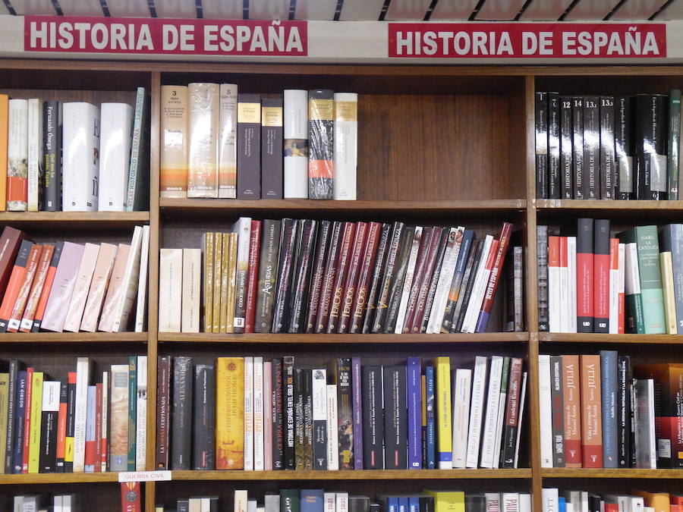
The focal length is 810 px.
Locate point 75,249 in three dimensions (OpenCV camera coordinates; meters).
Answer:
(-0.76, -0.02, 2.32)

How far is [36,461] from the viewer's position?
7.31 feet

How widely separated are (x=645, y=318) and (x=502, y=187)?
0.60m

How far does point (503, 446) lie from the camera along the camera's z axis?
7.57ft

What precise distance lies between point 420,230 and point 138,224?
0.83 meters

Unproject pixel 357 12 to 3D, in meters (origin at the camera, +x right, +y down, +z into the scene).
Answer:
(0.05, -0.69, 2.29)

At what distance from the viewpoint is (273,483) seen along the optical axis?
8.18 ft

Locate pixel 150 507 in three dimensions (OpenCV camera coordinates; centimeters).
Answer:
(-53, 69, 223)

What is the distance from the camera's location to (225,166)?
2.32 metres

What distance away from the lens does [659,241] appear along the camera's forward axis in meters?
2.43

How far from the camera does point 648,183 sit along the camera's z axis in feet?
7.86

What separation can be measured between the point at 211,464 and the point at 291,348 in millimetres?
450

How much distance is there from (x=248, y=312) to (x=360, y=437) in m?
0.47

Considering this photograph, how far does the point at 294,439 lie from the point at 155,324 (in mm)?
508

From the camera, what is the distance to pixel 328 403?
2283 mm

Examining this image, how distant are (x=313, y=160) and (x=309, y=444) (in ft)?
2.64

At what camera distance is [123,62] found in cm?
233

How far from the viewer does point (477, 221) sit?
8.51ft
